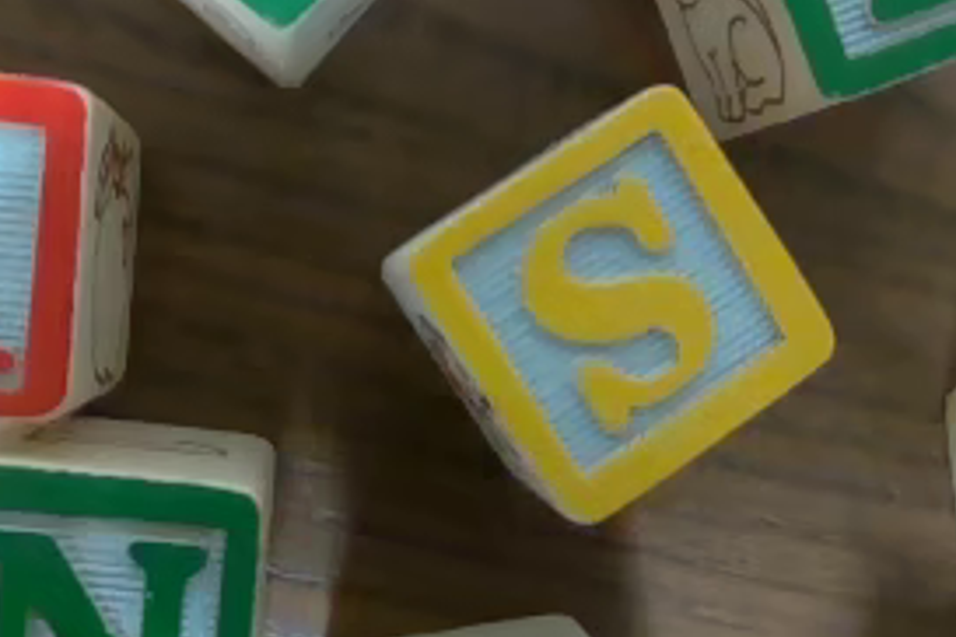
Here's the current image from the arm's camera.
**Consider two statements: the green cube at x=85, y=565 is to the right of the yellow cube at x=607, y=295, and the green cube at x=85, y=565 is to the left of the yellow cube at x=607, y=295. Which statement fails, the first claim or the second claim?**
The first claim.

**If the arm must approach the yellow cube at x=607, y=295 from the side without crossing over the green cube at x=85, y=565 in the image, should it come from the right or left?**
Right.

